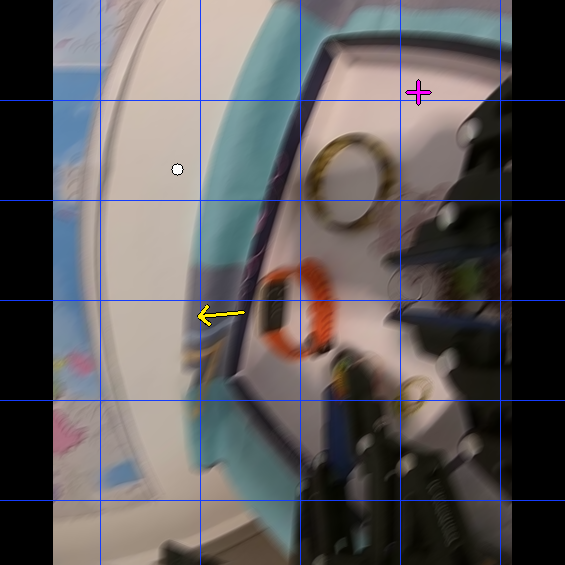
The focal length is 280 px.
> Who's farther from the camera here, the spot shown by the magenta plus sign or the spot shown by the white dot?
the spot shown by the white dot
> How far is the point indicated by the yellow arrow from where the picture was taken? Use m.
0.285 m
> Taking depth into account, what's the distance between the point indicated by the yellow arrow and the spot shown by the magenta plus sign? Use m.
0.275 m
